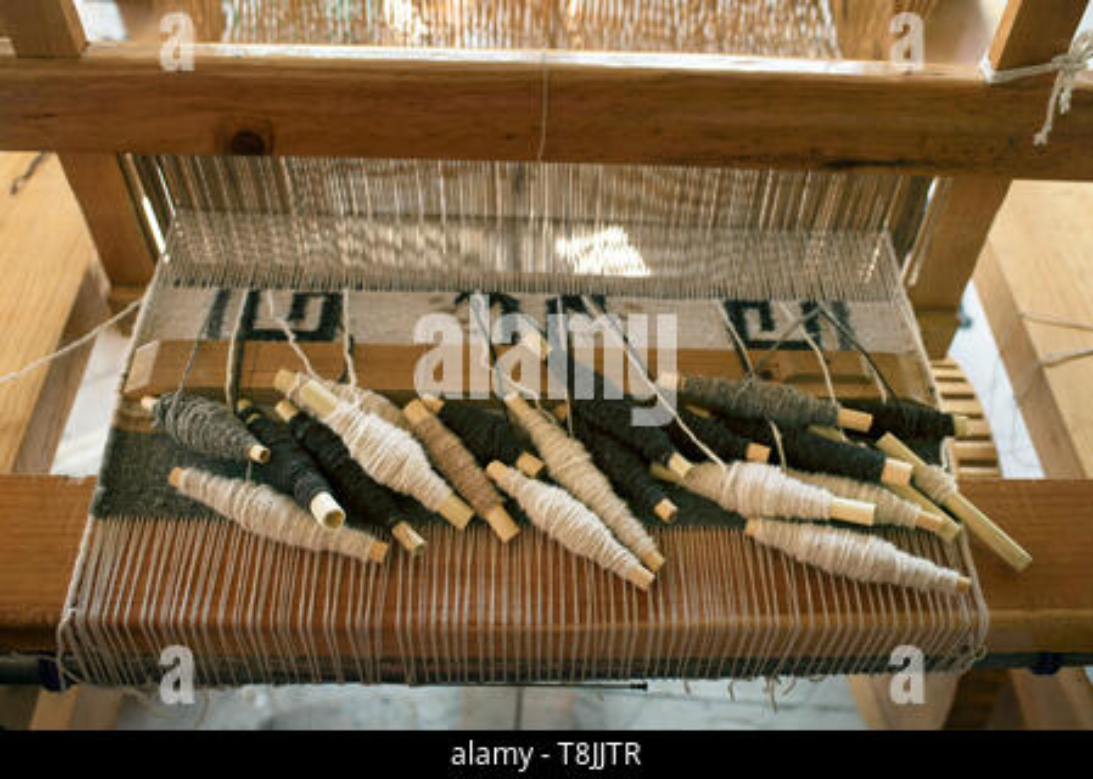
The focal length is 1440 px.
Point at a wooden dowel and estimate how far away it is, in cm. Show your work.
Position in the image: (965, 510)
Edges: (884, 436), (1026, 565)
Size in pixels = √((1026 − 884)² + (565 − 436)²) = 192 px
Actual size ≈ 12.8 cm
Depth = focal length × actual size / size in pixels = 1440 × 12.8 / 192 = 96.0 cm
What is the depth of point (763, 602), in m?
0.945
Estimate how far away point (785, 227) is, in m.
1.157
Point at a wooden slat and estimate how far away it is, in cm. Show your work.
Position in the image: (402, 371)
Edges: (132, 371), (921, 378)
Size in pixels = √((921 − 132)² + (378 − 371)²) = 789 px
Actual size ≈ 57.9 cm
Depth = focal length × actual size / size in pixels = 1440 × 57.9 / 789 = 105.7 cm
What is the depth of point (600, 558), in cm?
94.9
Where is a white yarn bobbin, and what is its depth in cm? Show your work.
Position in the image: (855, 556)
Edges: (748, 527), (970, 587)
Size in pixels = √((970 − 748)² + (587 − 527)²) = 230 px
Actual size ≈ 15.1 cm
Depth = focal length × actual size / size in pixels = 1440 × 15.1 / 230 = 94.5 cm
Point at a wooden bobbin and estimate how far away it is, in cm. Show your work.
Position in the image: (329, 405)
Edges: (278, 371), (468, 522)
Size in pixels = √((468 − 278)² + (522 − 371)²) = 243 px
Actual size ≈ 16.4 cm
Depth = focal length × actual size / size in pixels = 1440 × 16.4 / 243 = 97.2 cm
